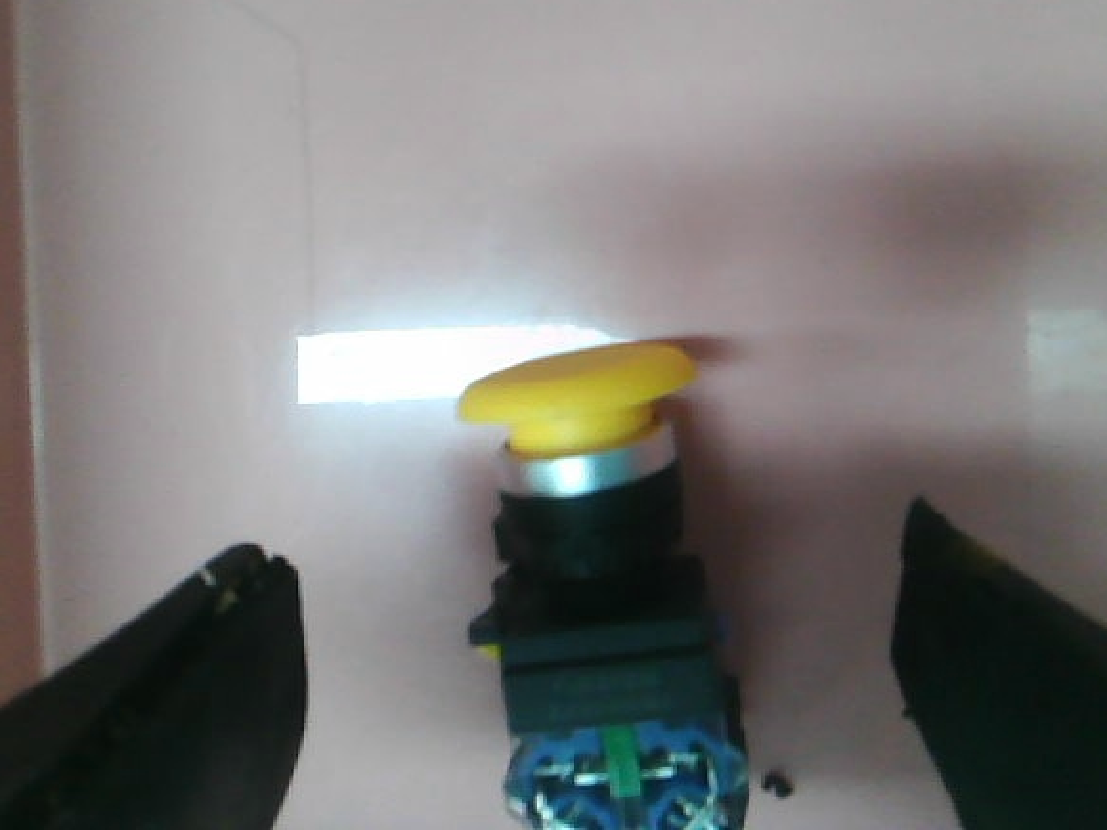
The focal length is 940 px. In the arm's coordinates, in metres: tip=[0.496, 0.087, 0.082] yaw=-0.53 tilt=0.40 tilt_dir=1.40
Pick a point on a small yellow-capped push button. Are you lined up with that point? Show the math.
Small yellow-capped push button: pixel (564, 404)
Going straight down, the gripper lands at: (621, 562)
Offset right in the image ≈ -0.007 m
Offset up in the image ≈ 0.024 m
Image right, in the arm's axes = (cos(yaw), sin(yaw)) = (cos(-0.53), sin(-0.53)) = (0.863, -0.506)
Image up, in the arm's axes = (-sin(yaw), cos(yaw)) = (0.506, 0.863)
Move = offset right × image right + offset up × image up = -0.007 × (0.863, -0.506) + 0.024 × (0.506, 0.863) = (0.006, 0.024) m
Target = tip + move = (0.496, 0.087) + (0.006, 0.024) = (0.502, 0.111) m
Distance to move = √(0.006² + 0.024²) = 0.025 m
Lined up (within 0.02 m)? 0.025 ≥ 0.02, so no
